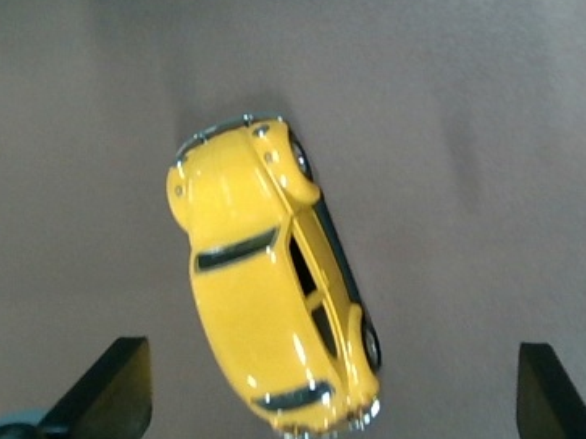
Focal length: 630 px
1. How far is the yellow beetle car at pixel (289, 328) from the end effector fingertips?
about 30 mm
